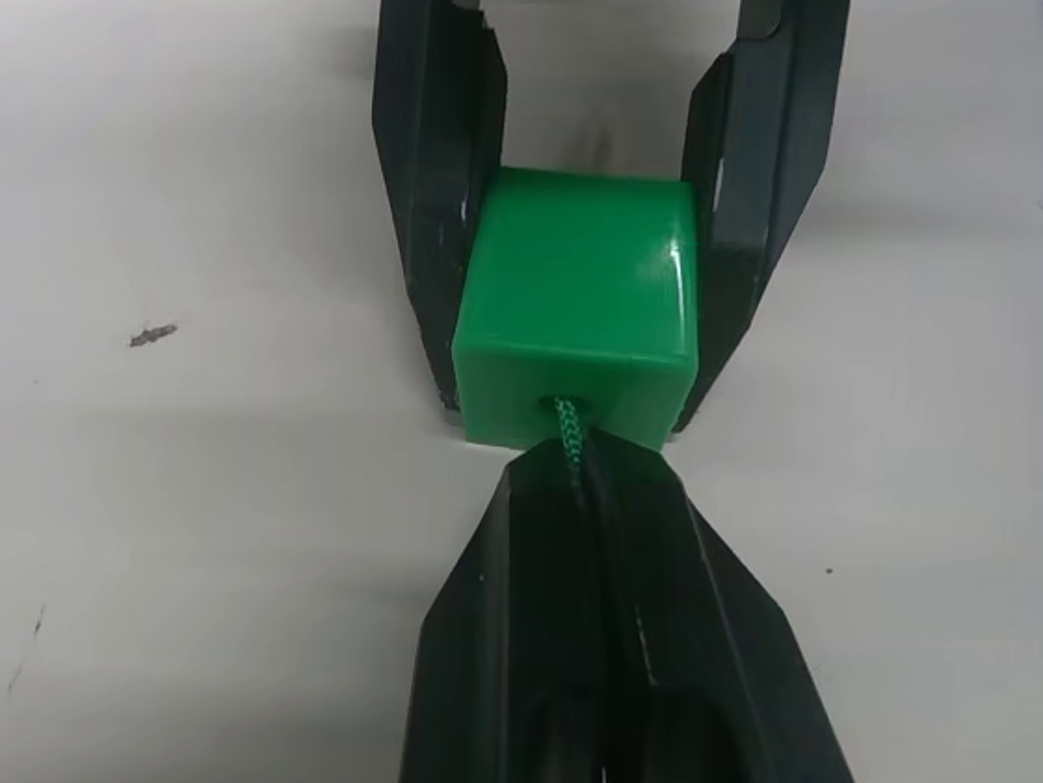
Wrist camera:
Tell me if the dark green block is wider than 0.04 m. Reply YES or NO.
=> NO
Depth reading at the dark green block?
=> 0.09 m
